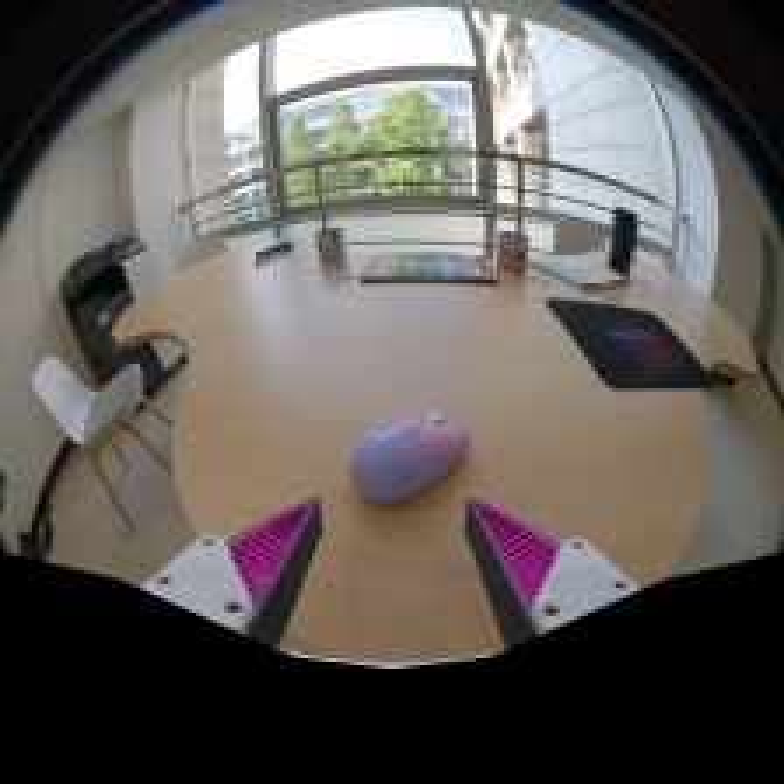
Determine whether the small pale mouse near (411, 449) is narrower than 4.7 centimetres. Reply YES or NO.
NO

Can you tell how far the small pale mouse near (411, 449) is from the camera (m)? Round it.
0.22 metres

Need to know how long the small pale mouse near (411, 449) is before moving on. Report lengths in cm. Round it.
9 centimetres

